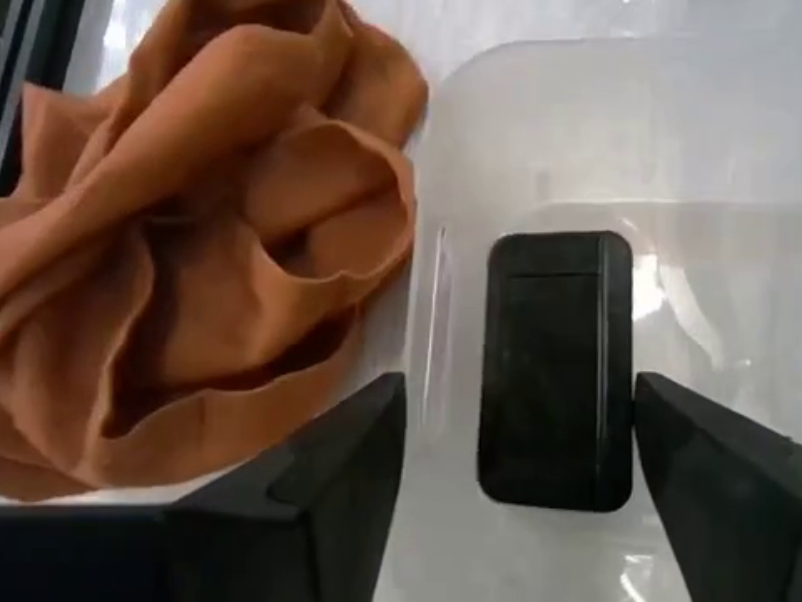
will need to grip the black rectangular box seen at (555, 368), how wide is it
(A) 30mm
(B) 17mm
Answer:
(A)
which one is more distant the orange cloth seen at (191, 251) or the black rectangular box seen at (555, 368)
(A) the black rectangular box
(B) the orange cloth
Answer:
(B)
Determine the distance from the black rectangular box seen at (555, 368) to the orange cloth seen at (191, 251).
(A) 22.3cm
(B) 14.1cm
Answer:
(B)
